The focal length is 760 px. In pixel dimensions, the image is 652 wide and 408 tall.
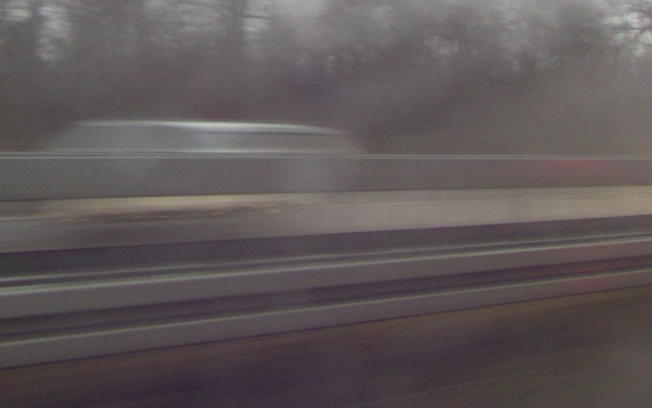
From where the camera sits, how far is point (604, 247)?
4945 mm

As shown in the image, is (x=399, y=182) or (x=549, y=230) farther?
(x=549, y=230)

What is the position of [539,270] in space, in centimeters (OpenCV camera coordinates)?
(129, 38, 469)

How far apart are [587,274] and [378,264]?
1586 millimetres

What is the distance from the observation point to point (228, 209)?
400 centimetres

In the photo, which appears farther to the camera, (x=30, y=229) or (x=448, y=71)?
(x=448, y=71)

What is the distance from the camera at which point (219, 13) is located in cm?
3698

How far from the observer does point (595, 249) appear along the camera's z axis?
191 inches

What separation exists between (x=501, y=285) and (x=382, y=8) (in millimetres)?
36423

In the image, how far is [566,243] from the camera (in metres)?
4.85

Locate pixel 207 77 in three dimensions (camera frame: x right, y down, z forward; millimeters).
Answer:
(-5038, -5172, 31860)

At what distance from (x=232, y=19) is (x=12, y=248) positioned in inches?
1358

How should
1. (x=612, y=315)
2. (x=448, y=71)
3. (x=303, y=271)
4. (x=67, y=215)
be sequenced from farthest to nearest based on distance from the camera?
1. (x=448, y=71)
2. (x=612, y=315)
3. (x=303, y=271)
4. (x=67, y=215)

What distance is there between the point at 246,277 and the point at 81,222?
0.81m

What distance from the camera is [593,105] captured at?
45.2 meters

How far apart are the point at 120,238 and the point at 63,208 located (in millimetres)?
739

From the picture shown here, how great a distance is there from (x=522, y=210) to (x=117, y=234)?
10.2 ft

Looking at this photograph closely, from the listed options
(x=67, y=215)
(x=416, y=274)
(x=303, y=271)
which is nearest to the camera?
(x=67, y=215)

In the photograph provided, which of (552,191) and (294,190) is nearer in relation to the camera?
(294,190)

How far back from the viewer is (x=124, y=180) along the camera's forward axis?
3482 mm

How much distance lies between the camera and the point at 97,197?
3394 mm

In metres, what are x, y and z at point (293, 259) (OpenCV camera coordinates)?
(-0.18, 0.29, 4.21)

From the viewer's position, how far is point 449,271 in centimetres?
429
